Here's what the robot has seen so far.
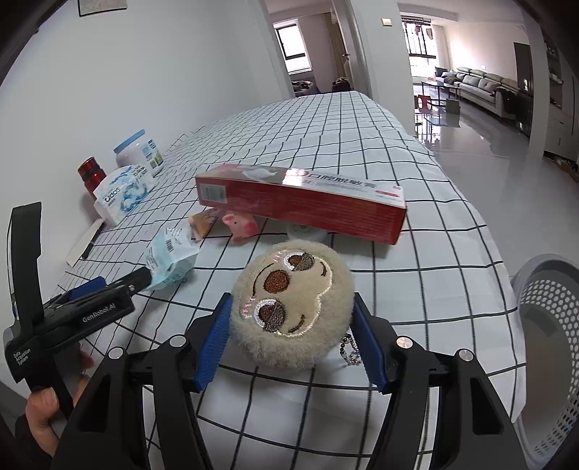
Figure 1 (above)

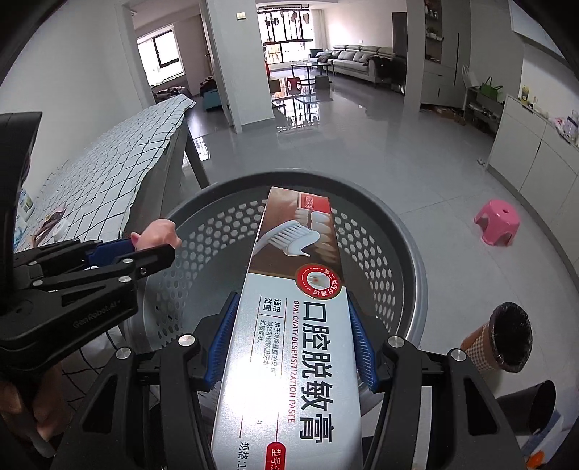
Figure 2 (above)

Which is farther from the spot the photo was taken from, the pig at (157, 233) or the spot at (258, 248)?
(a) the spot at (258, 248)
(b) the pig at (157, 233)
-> b
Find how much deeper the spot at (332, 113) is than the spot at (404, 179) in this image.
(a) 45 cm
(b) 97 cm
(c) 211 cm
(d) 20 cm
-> b
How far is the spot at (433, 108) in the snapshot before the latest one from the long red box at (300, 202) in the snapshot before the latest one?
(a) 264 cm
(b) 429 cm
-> b
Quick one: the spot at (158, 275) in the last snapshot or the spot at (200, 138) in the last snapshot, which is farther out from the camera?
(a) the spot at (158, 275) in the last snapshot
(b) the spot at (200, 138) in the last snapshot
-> b
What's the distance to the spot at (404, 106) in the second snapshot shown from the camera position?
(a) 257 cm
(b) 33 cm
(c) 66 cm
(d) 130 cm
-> a
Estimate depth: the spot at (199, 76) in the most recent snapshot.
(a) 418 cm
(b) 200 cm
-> a
